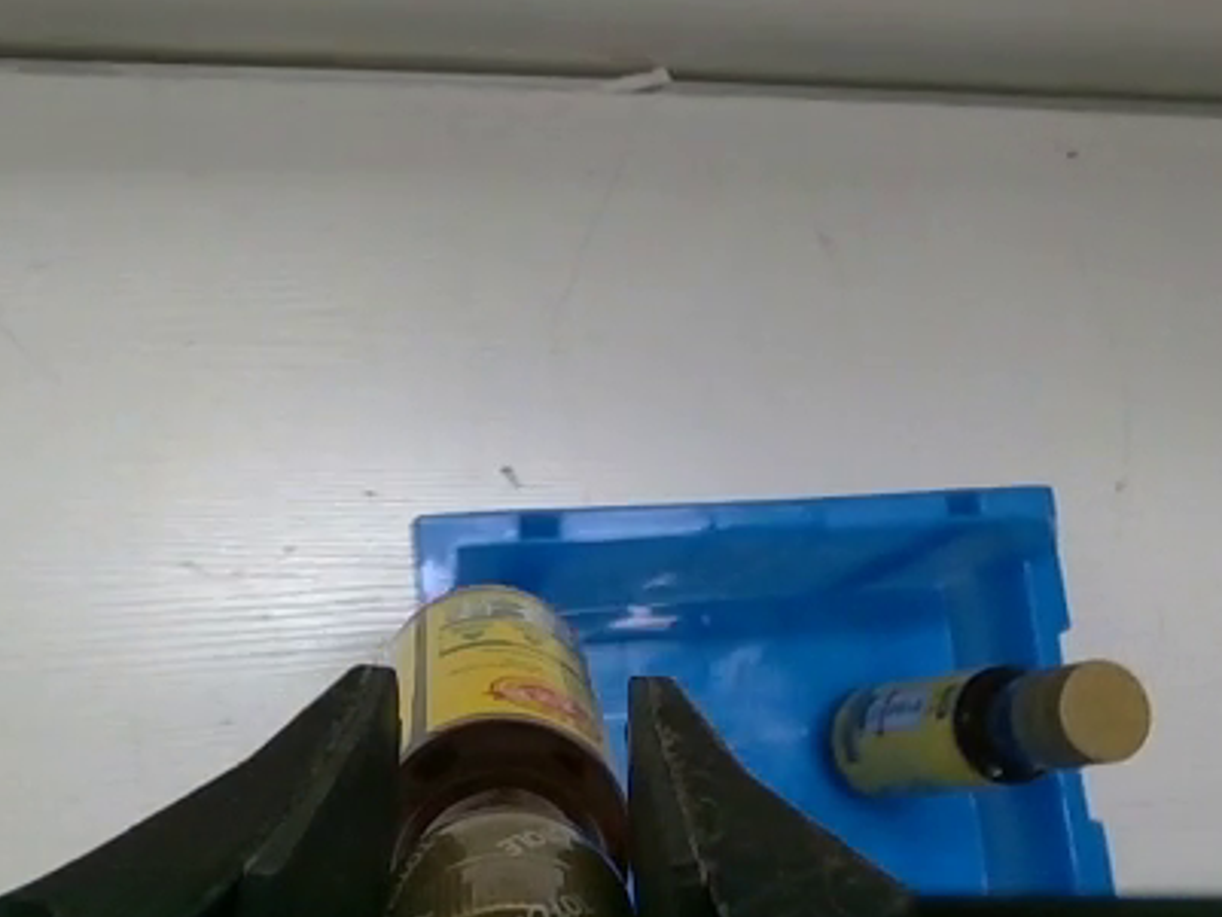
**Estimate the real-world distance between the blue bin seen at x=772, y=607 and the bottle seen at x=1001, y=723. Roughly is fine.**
0.13 m.

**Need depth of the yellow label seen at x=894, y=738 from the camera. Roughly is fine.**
0.40 m.

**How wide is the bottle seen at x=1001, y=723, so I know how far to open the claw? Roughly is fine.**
0.03 m.

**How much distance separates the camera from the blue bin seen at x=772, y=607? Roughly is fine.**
0.47 m.

